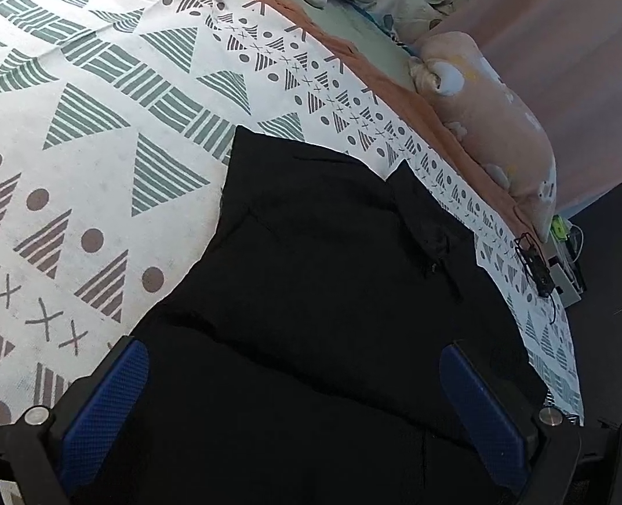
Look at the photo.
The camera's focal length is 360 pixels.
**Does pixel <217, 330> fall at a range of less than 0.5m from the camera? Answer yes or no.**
yes

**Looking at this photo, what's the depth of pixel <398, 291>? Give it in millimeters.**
It's about 324mm away.

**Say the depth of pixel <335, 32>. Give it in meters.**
Somewhere near 0.703m.

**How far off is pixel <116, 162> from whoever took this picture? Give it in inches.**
About 8.5in.

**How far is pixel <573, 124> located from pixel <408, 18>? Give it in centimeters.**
Around 88.6cm, point to point.

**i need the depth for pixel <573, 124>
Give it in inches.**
Somewhere near 48.2in.

